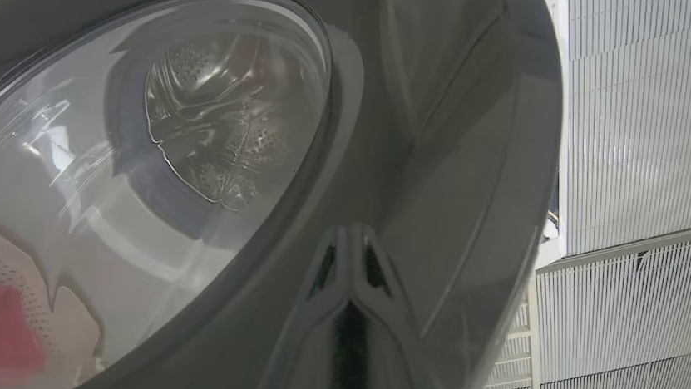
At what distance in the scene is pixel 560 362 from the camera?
6.611 feet

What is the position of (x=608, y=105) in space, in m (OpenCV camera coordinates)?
(0.891, -0.302, 1.346)

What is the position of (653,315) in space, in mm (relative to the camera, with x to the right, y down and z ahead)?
(1449, 569, 1837)

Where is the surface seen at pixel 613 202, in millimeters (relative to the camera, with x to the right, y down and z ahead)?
(1043, 32, 1545)

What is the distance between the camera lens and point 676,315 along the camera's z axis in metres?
1.835

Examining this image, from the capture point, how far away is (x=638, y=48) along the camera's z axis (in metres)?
1.249

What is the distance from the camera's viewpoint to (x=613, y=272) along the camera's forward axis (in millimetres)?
1722

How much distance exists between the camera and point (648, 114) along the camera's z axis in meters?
1.357

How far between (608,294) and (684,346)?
60.5 cm

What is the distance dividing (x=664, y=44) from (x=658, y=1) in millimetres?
143

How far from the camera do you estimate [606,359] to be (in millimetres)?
1995

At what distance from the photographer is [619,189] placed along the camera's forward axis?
1.513 meters

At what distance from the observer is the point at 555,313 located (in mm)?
1847

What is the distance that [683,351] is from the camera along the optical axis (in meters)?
1.946
